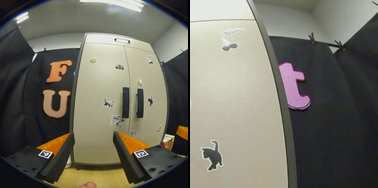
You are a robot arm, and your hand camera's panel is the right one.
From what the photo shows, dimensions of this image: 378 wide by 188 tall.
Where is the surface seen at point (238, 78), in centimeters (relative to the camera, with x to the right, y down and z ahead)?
(-9.1, -3.5, 41.4)

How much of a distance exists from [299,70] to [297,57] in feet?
0.342

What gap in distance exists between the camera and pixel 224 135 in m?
0.347

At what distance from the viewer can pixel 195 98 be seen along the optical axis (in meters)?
0.367

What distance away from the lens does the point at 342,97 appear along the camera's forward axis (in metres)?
1.038

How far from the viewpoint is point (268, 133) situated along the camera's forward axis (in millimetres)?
372

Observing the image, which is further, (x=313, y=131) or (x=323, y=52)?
(x=323, y=52)

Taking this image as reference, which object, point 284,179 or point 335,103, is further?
point 335,103

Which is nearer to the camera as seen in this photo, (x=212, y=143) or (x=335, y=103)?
(x=212, y=143)

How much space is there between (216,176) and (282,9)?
6.975ft

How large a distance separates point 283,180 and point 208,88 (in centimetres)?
24.7

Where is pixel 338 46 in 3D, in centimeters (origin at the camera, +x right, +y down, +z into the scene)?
(37.5, -35.6, 126.0)

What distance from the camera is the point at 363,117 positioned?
97.2 cm

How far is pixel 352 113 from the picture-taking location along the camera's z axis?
0.999 m

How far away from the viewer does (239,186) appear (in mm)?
311

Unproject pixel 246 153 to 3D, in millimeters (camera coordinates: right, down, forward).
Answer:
(-65, 120, 343)

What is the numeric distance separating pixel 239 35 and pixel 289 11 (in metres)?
1.821

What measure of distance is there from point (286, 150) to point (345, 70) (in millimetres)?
911

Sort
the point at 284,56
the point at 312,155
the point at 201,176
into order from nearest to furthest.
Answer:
the point at 201,176 → the point at 312,155 → the point at 284,56

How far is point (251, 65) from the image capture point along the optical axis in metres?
0.440

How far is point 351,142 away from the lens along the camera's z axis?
91.5 cm

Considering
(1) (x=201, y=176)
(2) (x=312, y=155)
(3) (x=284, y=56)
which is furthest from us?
(3) (x=284, y=56)

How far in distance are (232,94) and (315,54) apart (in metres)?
0.882
